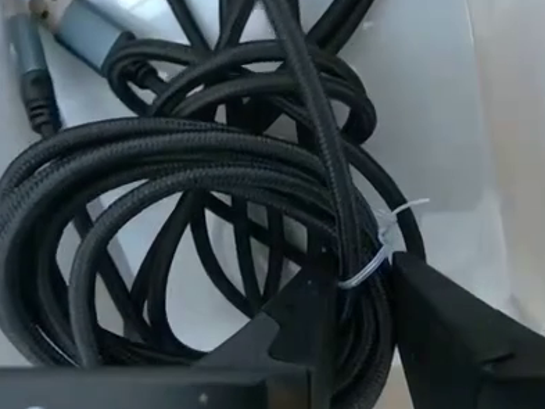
<question>Need the farther of the point at (412, 75) and the point at (384, 280) from the camera.</question>
<answer>The point at (412, 75).</answer>
<question>Estimate, in the real 3D scene, the distance from the point at (150, 111) to the white bin located at (506, 108). Give it in centimetres.</question>
<answer>9.9 centimetres.</answer>
<question>Which has the larger distance to the camera, the point at (321, 97) or the white bin located at (506, 108)?</question>
<answer>The white bin located at (506, 108).</answer>
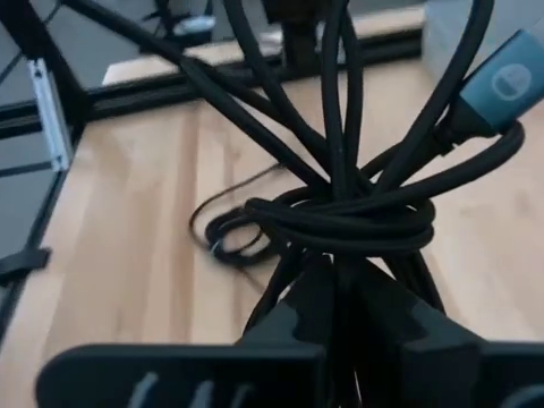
<question>Need the farther of the bunched waist located at (340, 231) and the point at (113, 122) from the camera.</question>
<answer>The point at (113, 122).</answer>
<question>Estimate, in the real 3D scene, the distance from the bunched waist located at (340, 231) to the point at (113, 122). Give it in centimetres.</question>
<answer>56.7 centimetres.</answer>
<question>Which has the larger distance to the camera, the point at (342, 163) or the point at (221, 238)?</question>
<answer>The point at (221, 238).</answer>
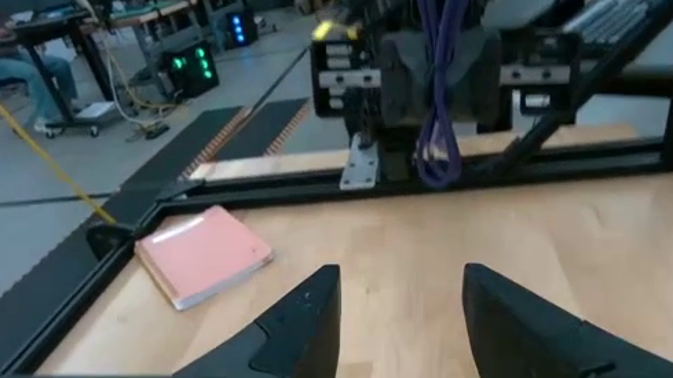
<question>Need the farther of the point at (606, 175) and the point at (95, 178) from the camera.</question>
<answer>The point at (95, 178).</answer>
<question>Estimate, in the real 3D scene, the distance from the point at (238, 76) to the point at (606, 175). Give it in centimetres.</question>
<answer>486.3 centimetres.</answer>
<question>Which has the larger distance to the camera, the point at (50, 132) or the point at (238, 76)?</question>
<answer>The point at (238, 76).</answer>
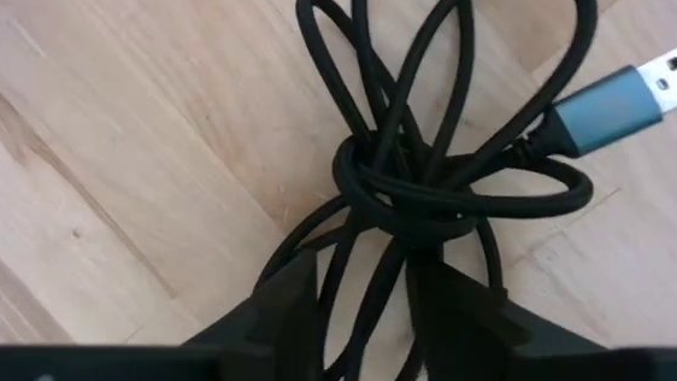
<question>Estimate, in the real 3D scene, the distance from the point at (451, 247) to the point at (81, 21). Give it in centimetres.</question>
<answer>14.5 centimetres.</answer>
